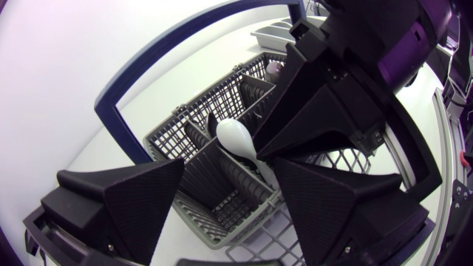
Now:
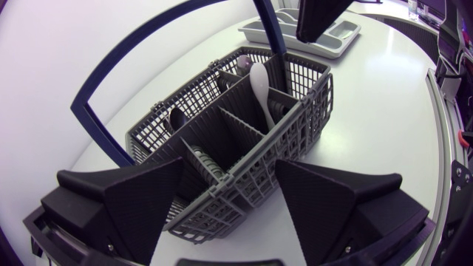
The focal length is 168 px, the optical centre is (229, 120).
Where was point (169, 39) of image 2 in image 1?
hidden
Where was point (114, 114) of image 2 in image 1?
hidden
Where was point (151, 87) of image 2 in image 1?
[156, 87]
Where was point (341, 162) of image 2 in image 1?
hidden
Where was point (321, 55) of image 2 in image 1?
hidden
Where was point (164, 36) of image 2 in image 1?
hidden
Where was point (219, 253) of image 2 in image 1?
out of view
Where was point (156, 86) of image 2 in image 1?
[161, 86]
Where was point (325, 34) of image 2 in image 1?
hidden
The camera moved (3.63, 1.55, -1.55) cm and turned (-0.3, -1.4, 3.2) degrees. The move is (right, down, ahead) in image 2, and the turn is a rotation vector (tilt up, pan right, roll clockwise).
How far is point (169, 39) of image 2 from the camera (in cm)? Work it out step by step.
In image 1: hidden, so can't triangulate
Estimated depth: about 62.4 cm
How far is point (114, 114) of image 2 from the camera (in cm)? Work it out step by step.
In image 1: hidden, so can't triangulate
Estimated depth: about 54.9 cm
